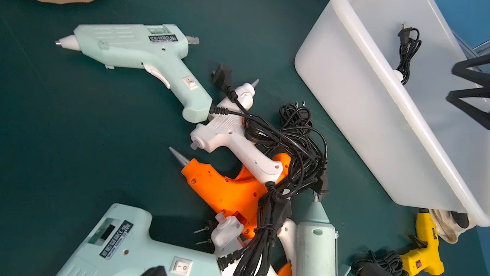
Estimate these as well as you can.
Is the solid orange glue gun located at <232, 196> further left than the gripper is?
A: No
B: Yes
B

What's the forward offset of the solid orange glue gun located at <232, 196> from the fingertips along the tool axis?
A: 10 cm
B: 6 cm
A

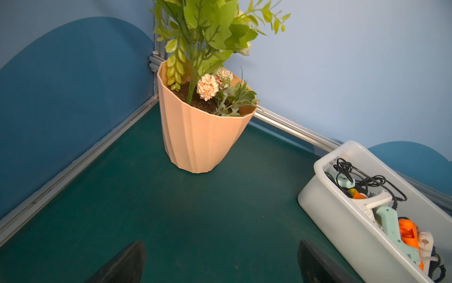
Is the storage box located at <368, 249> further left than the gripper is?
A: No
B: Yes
A

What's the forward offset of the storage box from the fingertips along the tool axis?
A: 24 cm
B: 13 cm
B

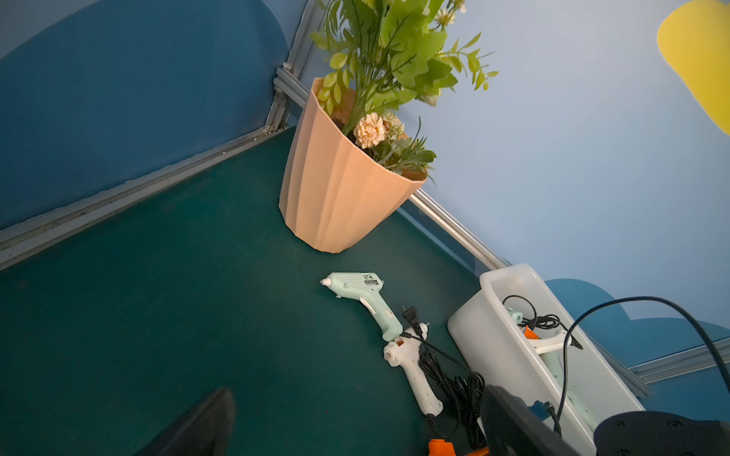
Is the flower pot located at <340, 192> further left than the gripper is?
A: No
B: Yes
B

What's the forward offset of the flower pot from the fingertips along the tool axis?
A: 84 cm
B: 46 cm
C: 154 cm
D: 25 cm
D

